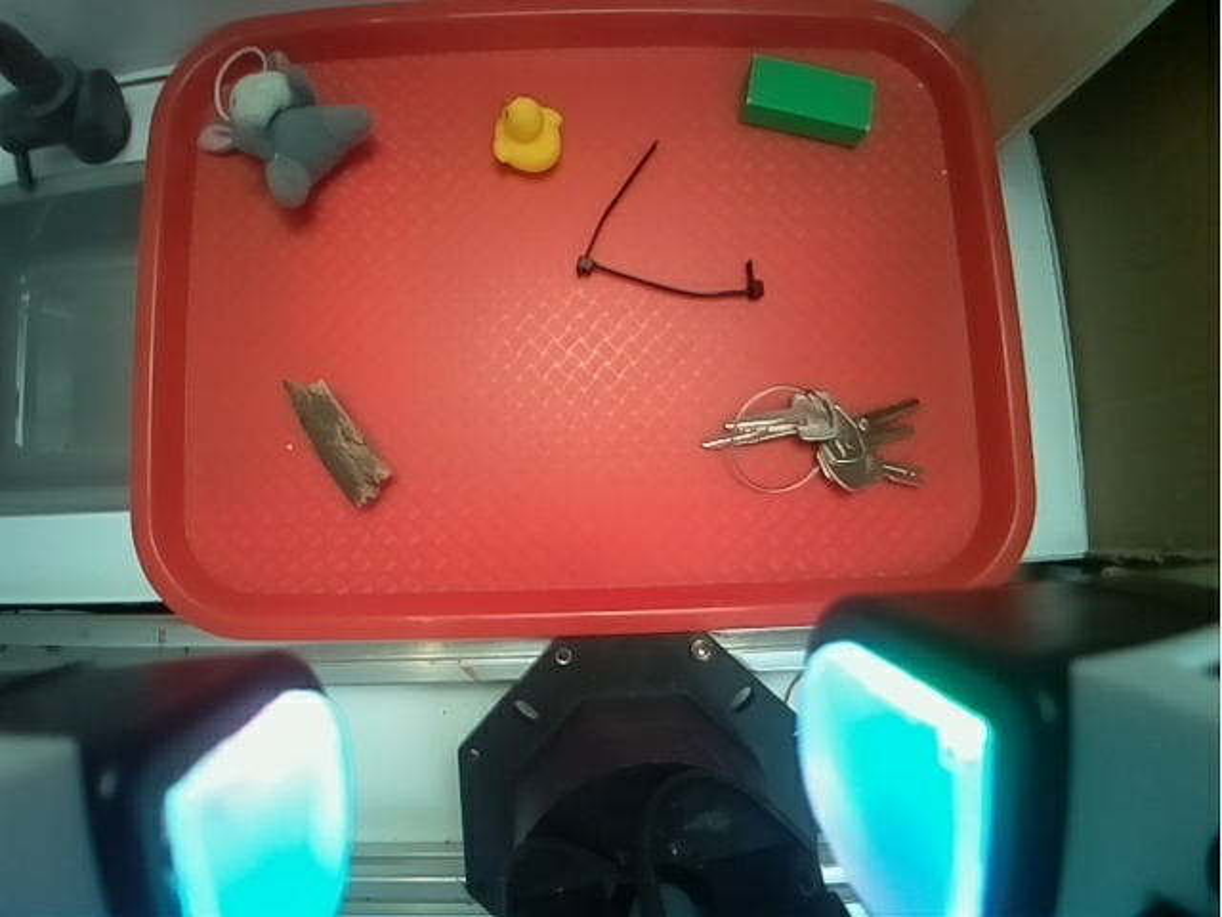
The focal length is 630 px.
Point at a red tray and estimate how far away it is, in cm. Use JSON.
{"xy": [573, 595], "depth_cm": 28.1}
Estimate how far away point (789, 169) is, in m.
0.301
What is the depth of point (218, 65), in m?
0.298
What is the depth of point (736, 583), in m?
0.285
